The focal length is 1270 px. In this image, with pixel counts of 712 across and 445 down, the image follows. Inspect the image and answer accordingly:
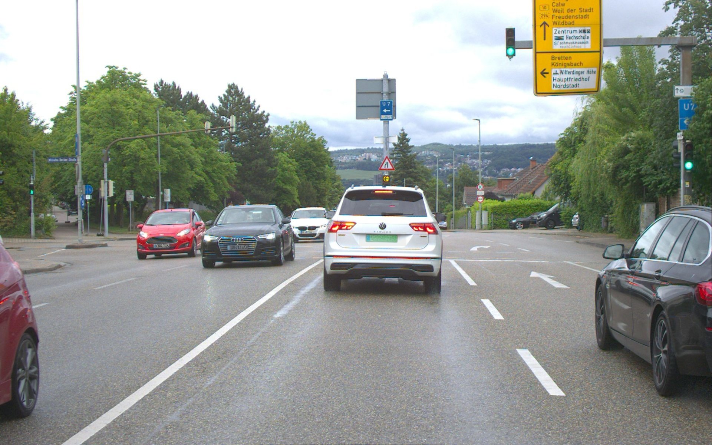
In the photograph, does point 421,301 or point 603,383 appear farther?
point 421,301

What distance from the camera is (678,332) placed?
9555 mm

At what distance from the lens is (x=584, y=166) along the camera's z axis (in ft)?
202

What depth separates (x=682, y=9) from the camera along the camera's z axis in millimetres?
40633

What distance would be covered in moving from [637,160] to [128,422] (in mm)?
40859

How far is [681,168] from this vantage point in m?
41.6

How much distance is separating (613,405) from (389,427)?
80.5 inches

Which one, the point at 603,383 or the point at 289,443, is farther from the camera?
the point at 603,383

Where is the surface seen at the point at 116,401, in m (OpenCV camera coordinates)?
(-1.80, 1.38, 9.64)

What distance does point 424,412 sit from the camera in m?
9.06

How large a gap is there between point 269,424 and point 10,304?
6.16 ft

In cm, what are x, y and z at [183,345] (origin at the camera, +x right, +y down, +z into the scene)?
(-175, 131, 1308)

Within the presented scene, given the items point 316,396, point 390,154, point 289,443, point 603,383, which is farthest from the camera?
point 390,154

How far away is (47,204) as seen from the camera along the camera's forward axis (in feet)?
211

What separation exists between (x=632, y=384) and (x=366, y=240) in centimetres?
851

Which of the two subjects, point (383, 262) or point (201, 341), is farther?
point (383, 262)

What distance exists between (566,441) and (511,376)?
268 centimetres

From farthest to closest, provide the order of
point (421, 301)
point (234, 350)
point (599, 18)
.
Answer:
point (599, 18), point (421, 301), point (234, 350)

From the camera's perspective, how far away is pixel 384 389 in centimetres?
1010

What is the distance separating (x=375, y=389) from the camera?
1001 cm

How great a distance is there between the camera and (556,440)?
803 centimetres

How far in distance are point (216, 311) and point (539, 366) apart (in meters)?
6.36

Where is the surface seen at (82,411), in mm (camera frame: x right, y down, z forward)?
(-1947, 1379, 9110)
